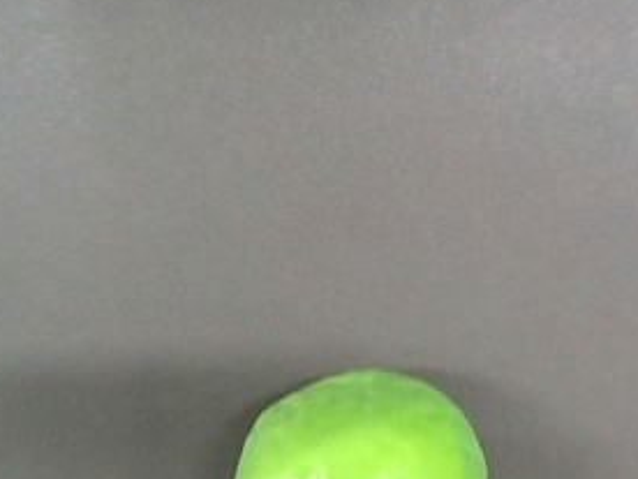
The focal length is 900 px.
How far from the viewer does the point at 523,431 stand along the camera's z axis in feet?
0.899

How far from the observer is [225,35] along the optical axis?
276mm

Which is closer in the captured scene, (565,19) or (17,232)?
(565,19)

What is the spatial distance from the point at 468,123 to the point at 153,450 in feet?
0.463

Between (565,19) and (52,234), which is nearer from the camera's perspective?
(565,19)

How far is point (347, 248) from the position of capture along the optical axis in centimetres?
27.6

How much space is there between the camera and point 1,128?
0.285m

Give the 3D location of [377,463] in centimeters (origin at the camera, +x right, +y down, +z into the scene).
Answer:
(1.4, 5.5, 21.5)

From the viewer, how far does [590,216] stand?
268 millimetres

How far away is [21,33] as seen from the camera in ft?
0.926

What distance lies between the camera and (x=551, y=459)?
274 millimetres

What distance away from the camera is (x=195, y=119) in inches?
10.97

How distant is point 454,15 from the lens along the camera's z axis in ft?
0.881

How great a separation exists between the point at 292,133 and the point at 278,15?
0.034 meters

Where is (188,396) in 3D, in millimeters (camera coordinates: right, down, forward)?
(-41, 50, 284)

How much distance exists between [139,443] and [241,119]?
106 millimetres

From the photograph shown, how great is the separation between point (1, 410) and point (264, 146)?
4.64 inches

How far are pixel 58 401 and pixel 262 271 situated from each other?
7.7 cm

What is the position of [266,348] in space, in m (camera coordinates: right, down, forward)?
(-0.016, 0.034, 0.281)

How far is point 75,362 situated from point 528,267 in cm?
14.4
